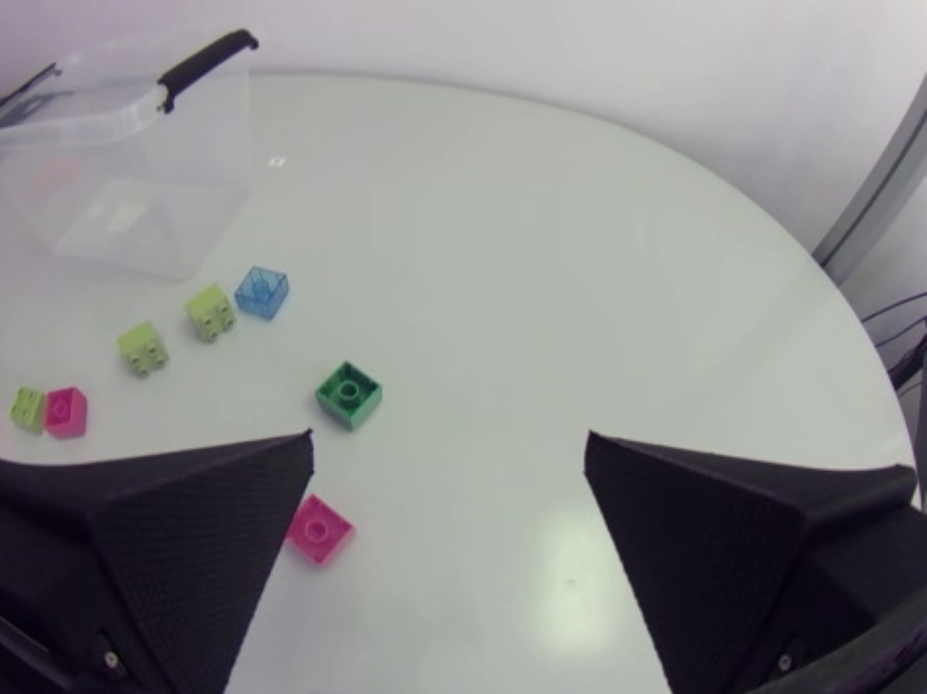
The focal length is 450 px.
Which object, the green brick at pixel <349, 393> or the red brick at pixel <318, 528>, has more distance to the camera? Answer: The green brick.
The green brick at pixel <349, 393> — how wide is it in reality? Answer: Roughly 38 mm.
